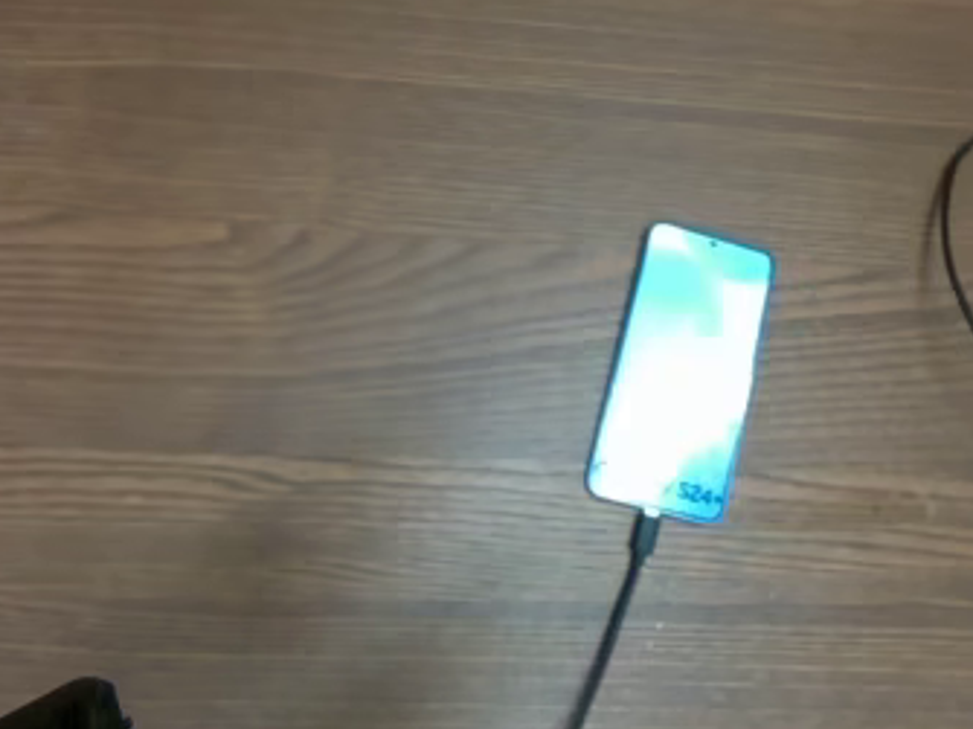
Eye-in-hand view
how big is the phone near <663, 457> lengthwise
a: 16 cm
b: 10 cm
a
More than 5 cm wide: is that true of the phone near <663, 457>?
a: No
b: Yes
b
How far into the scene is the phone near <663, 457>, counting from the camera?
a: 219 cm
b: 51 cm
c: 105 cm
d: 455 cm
b
